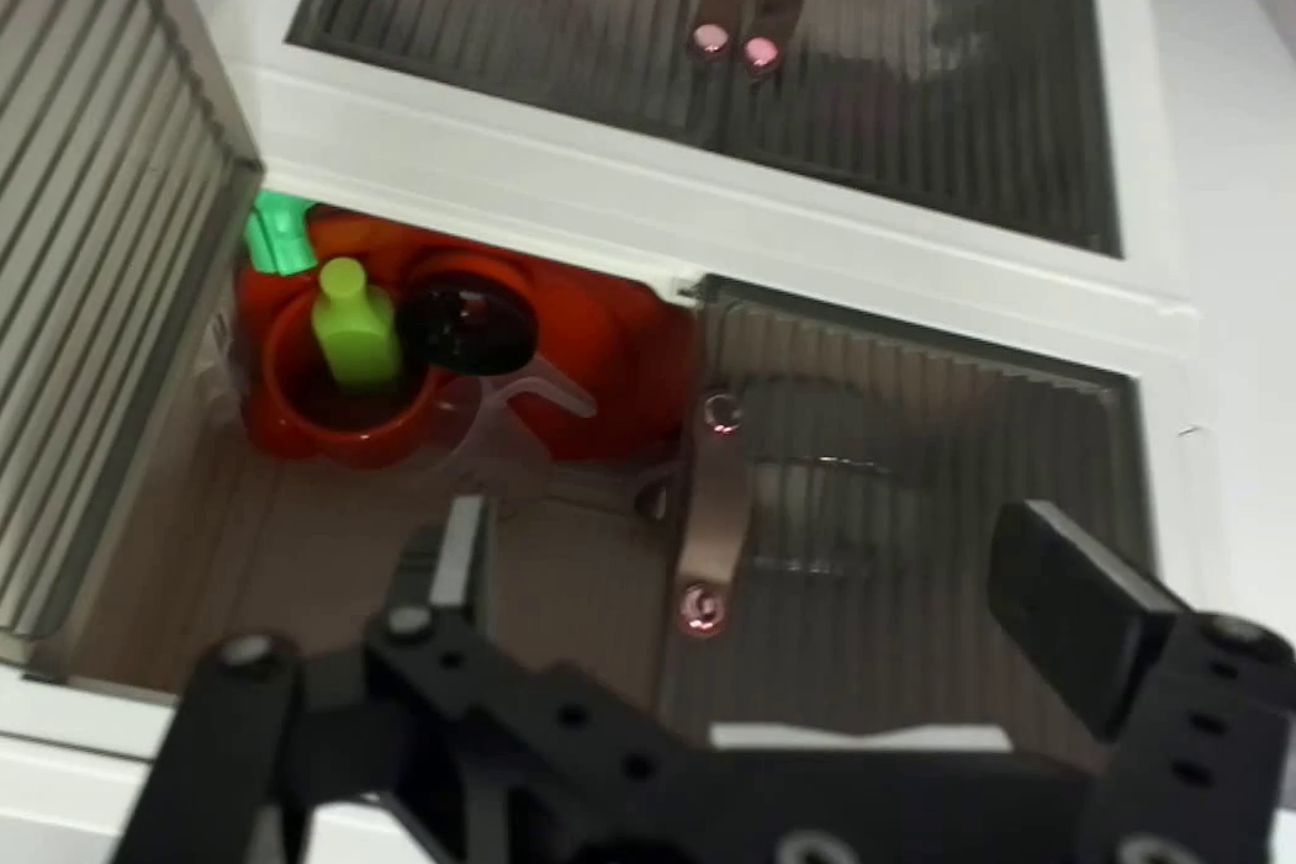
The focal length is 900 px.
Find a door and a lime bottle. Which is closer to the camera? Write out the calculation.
Door: at (1, 291), depth ≈ 25.1 cm
Lime bottle: at (354, 334), depth ≈ 45.9 cm
Comparison: 25.1 < 45.9
Answer: door
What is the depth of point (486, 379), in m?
0.496
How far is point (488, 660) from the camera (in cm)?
10.6
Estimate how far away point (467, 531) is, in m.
0.141
